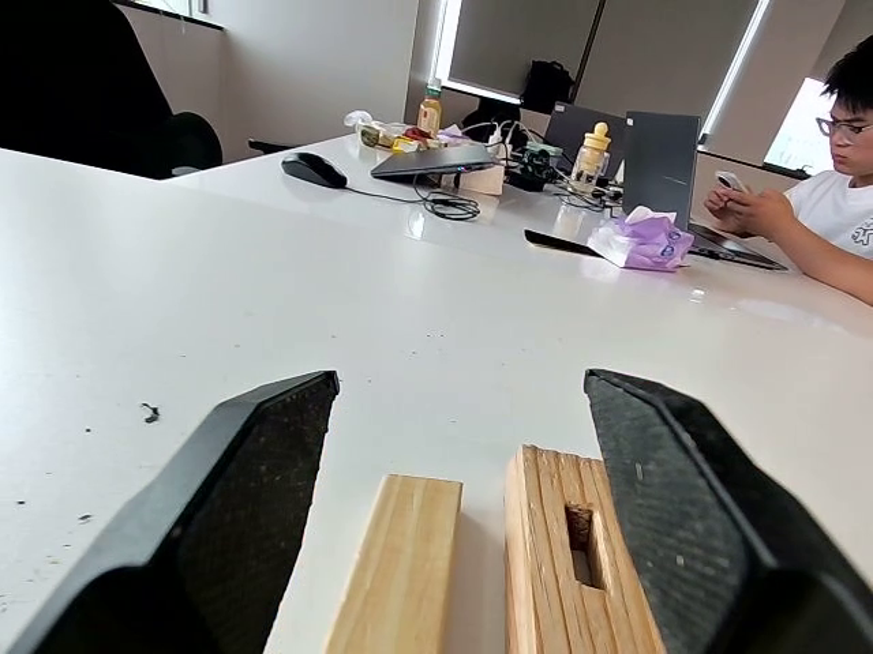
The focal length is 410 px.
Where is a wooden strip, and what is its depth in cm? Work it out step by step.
Pixel: (396, 605)
Opposite edges: (356, 563), (449, 574)
Apparent span = sqrt((449 - 356)^2 + (574 - 563)^2) = 94 px
Actual span: about 3.0 cm
Depth = focal length * actual span / apparent span = 410 * 3.0 / 94 = 13.1 cm
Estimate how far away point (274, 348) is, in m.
0.24
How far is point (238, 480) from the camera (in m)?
0.06
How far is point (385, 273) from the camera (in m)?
0.37
